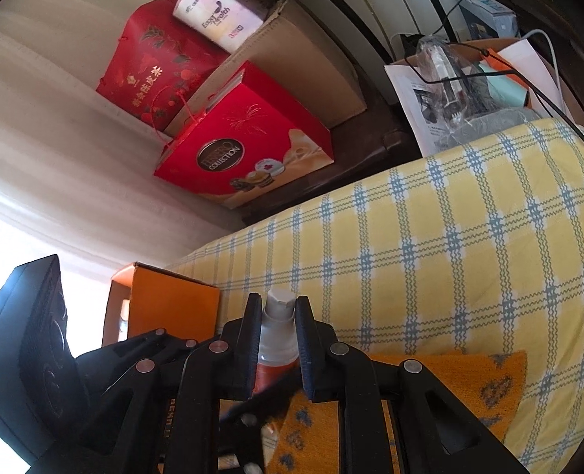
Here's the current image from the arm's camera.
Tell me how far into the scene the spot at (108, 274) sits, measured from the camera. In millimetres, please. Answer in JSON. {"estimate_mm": 323}
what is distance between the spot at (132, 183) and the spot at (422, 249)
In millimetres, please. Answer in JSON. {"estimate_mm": 469}
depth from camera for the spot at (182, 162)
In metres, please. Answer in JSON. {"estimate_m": 0.434}
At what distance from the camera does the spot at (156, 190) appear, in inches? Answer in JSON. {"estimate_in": 17.2}
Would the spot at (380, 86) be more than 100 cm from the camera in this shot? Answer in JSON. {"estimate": false}
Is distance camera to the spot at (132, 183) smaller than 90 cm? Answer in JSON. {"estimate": true}
